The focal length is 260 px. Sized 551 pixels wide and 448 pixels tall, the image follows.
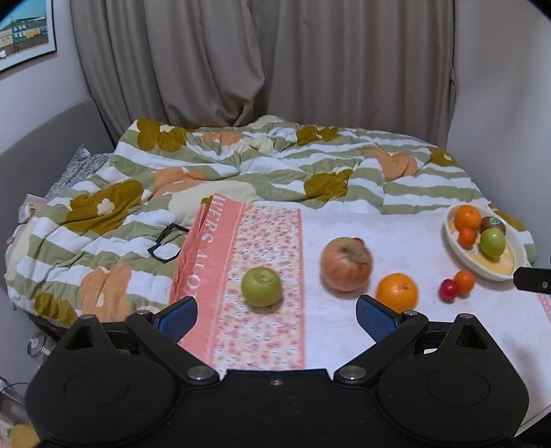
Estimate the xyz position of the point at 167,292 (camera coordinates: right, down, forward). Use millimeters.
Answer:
(-267, 127, 586)

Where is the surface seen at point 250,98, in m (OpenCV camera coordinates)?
(-0.129, -0.722, 1.167)

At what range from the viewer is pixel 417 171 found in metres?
0.92

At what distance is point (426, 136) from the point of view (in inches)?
52.99

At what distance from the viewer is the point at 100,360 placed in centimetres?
5.6

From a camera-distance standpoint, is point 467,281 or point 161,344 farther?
point 467,281

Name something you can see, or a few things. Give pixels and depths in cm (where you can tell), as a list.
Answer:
- green apple (261, 287): 30.5 cm
- pink patterned towel (241, 248): 40.9 cm
- cream bowl (517, 248)
- large brownish apple (346, 264): 30.4 cm
- striped flowered quilt (241, 165): 96.5 cm

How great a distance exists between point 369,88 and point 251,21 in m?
0.74

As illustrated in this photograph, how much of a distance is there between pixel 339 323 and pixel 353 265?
76mm

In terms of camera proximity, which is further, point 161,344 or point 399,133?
point 399,133

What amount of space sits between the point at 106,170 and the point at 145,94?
0.61m

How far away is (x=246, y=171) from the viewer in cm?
97.0

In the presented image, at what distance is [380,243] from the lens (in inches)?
15.92

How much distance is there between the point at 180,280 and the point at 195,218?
0.13 metres

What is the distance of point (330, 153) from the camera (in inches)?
40.33

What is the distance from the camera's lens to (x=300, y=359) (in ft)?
0.90

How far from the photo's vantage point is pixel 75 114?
96.6 centimetres

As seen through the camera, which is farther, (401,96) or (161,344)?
(401,96)
